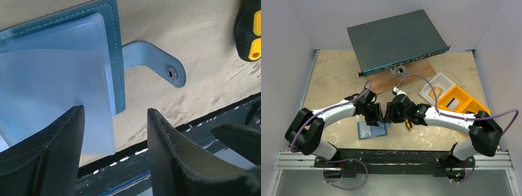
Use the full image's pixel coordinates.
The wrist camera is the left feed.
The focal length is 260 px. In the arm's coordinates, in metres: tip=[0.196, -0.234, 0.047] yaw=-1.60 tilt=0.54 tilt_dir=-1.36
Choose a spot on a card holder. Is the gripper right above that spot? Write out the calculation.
Card holder: at (50, 61)
Where the gripper would land: (102, 94)
Gap right in the image ≈ -0.023 m
Gap up in the image ≈ 0.026 m
Image right, in the arm's axes = (cos(yaw), sin(yaw)) = (cos(-1.60), sin(-1.60)) = (-0.029, -1.000)
Image up, in the arm's axes = (-sin(yaw), cos(yaw)) = (1.000, -0.029)
Move = gap right · image right + gap up · image up = -0.023 · (-0.029, -1.000) + 0.026 · (1.000, -0.029) = (0.027, 0.022) m
Target = tip + move = (0.196, -0.234) + (0.027, 0.022) = (0.223, -0.212) m
Length of the move = √(0.027² + 0.022²) = 0.035 m
Lined up (within 0.02 m)? 0.035 ≥ 0.02, so no
